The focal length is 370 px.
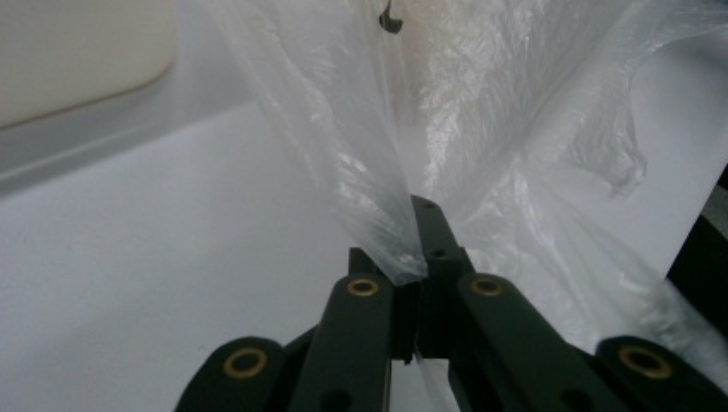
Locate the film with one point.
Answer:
(481, 129)

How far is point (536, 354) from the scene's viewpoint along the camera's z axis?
0.055 metres

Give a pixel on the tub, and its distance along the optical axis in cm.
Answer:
[78,50], 13.5 cm

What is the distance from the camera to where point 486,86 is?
0.177m

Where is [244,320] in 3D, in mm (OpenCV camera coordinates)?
(-43, 41, 132)

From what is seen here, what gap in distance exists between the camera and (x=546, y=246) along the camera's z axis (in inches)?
7.01

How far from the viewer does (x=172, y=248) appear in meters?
0.139

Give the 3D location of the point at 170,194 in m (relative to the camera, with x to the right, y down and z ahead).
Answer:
(-0.078, -0.005, 0.149)

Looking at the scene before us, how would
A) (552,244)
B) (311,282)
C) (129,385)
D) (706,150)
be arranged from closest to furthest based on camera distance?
(129,385) → (311,282) → (552,244) → (706,150)

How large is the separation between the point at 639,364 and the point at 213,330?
0.394ft

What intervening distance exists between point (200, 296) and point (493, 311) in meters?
0.107

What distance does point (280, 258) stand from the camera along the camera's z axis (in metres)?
0.147

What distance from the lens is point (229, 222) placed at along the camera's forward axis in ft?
0.490

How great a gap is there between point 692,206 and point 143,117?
1.000ft

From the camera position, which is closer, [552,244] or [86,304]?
[86,304]

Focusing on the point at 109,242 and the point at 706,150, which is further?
the point at 706,150

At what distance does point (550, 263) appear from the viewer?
0.577 ft

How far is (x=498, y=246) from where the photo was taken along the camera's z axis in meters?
0.171

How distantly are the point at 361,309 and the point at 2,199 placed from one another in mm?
146
